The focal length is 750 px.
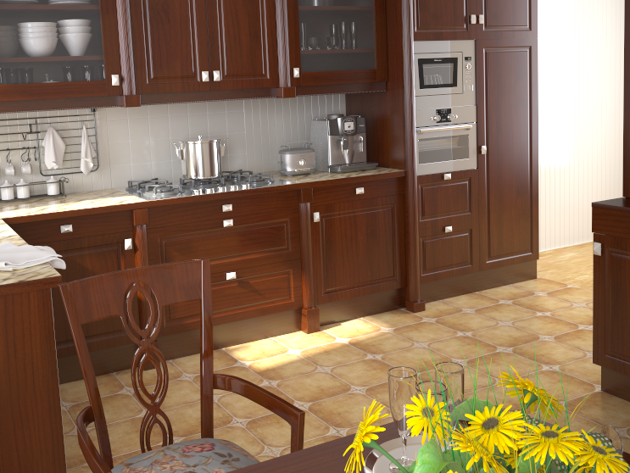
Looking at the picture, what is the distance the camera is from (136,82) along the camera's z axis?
11.5 ft

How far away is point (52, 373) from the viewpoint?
2.16m

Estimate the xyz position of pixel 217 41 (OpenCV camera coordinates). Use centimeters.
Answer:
(-49, -98, 369)

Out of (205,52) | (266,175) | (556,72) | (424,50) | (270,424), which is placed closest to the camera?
(270,424)

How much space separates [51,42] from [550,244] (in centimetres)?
399

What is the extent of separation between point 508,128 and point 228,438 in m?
2.70

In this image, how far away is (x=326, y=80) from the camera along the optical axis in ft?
13.3

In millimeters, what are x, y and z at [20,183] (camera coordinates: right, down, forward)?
(-1460, -261, 3641)

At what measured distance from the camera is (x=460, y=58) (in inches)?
172

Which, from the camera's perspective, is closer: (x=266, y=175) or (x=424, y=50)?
(x=266, y=175)

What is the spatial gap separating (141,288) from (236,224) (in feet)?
7.05

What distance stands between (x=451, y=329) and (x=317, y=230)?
873 millimetres

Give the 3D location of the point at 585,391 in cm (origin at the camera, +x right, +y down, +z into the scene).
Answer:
(112, 64, 323)

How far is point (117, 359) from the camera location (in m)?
3.59

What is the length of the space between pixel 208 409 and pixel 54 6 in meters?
2.32

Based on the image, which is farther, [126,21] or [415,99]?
[415,99]

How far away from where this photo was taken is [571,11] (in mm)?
5553

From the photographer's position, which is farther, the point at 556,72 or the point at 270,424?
the point at 556,72

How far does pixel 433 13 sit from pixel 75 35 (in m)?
2.00

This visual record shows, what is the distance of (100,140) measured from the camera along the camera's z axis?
154 inches

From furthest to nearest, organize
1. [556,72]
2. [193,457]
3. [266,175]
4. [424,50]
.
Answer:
[556,72] → [424,50] → [266,175] → [193,457]

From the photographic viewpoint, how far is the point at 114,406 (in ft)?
10.5

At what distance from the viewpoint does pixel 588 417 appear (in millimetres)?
2992
